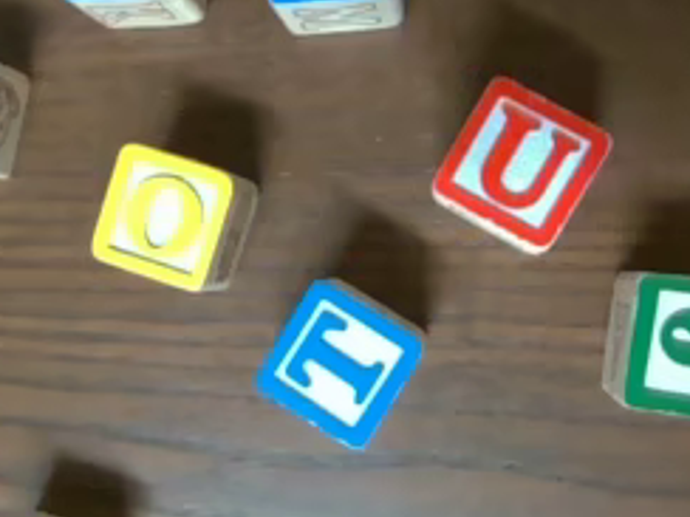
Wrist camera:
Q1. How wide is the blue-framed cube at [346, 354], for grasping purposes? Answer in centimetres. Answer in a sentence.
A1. That'd be about 3.0 centimetres.

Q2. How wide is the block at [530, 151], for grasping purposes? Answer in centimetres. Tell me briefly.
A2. Around 2.9 centimetres across.

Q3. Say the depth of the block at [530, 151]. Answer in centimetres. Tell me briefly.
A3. Close to 20.5 centimetres.

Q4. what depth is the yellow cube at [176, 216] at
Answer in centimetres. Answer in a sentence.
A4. The depth is 22.1 centimetres.

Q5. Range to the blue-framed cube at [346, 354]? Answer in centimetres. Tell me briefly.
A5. About 21.4 centimetres.

